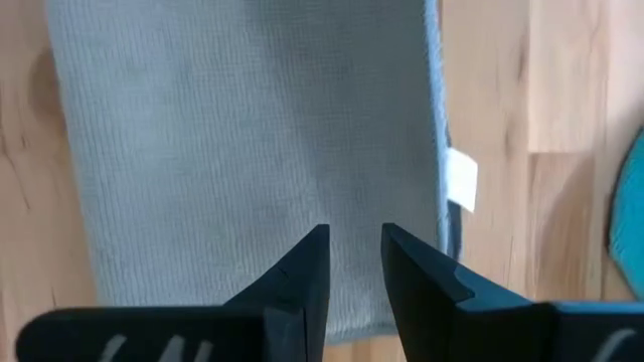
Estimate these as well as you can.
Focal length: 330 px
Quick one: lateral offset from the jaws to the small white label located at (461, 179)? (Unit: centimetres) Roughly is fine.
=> right: 5 cm
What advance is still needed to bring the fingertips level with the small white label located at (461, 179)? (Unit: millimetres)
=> 43 mm
